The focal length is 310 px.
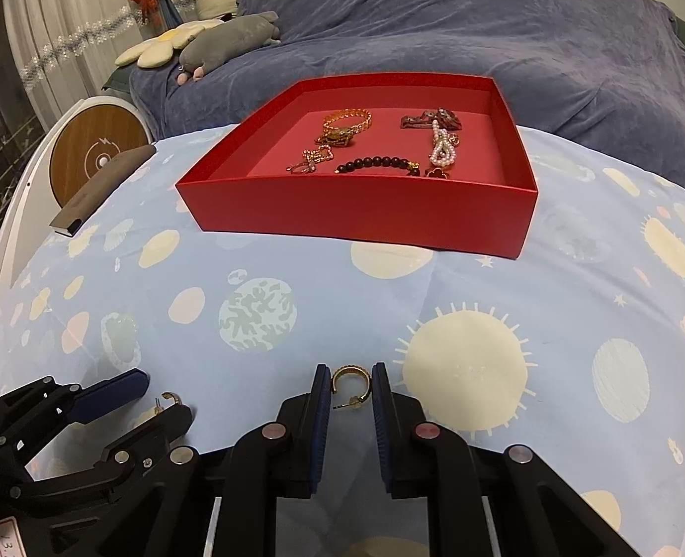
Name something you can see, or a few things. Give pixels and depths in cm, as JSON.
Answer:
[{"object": "red cardboard tray", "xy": [350, 214], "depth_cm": 17.9}]

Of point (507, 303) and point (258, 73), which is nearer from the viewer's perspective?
point (507, 303)

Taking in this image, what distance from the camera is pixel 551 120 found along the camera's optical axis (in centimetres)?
52.0

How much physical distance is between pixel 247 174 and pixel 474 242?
8.71 inches

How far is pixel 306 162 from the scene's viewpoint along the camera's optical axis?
0.897 feet

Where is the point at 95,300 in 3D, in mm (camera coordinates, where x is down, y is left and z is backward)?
(17, 228, -214)

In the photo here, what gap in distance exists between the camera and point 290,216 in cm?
19.5

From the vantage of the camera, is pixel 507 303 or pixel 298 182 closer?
pixel 507 303

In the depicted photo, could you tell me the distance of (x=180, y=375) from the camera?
155 mm

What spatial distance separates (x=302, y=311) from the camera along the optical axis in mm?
169

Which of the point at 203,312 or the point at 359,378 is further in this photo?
the point at 203,312

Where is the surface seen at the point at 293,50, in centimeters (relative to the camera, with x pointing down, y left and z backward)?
(-72.7, 15.9, -76.8)

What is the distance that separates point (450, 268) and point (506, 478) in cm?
12.7

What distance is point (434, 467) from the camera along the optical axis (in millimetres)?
64

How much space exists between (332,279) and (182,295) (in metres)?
0.109

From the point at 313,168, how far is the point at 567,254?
0.215 metres

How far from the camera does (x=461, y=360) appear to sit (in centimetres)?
13.4

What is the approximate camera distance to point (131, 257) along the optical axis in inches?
9.47
